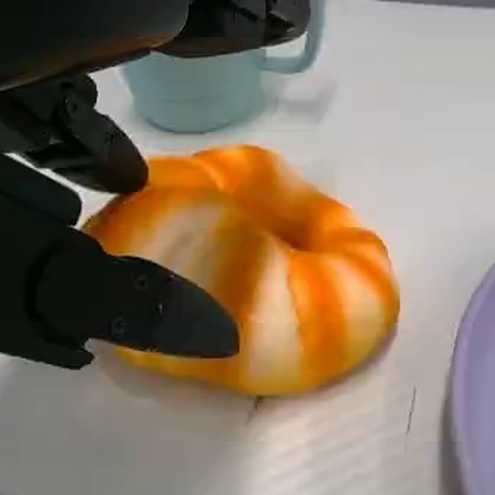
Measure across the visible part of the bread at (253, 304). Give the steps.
Real span ≈ 8.4 cm
Opposite edges: (212, 149), (278, 396)
Apparent span = √((278 − 212)² + (396 − 149)²) = 256 px
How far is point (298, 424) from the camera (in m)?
0.176
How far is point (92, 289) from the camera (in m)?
0.107
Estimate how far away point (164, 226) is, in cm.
16.8
